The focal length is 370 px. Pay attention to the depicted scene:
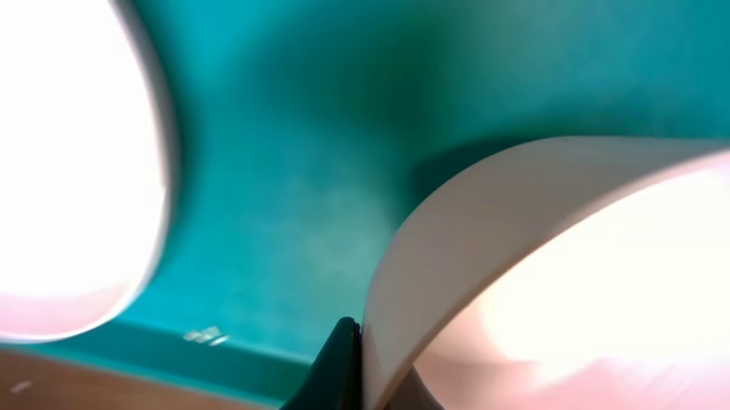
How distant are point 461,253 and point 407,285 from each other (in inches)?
0.57

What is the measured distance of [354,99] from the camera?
11.9cm

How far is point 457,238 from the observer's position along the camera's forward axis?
0.07 m

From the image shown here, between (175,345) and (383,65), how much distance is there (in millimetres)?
154

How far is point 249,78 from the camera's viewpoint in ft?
0.40

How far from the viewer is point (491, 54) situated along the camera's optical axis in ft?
0.35

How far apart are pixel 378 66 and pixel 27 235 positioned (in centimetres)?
16.1

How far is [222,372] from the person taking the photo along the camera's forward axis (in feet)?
0.54

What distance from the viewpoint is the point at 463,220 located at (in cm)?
7.9

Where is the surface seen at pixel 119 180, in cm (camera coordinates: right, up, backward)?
(-9.2, 0.9, -13.9)

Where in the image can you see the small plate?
(548, 284)

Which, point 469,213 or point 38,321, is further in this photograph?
point 38,321

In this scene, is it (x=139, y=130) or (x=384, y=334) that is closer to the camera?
(x=384, y=334)

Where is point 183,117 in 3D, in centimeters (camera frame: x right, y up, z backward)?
(-6.3, 3.0, -13.0)

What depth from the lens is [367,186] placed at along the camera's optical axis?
0.13 metres

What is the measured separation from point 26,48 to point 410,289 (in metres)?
0.15

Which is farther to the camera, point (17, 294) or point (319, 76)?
point (17, 294)

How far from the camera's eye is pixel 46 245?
0.15 metres
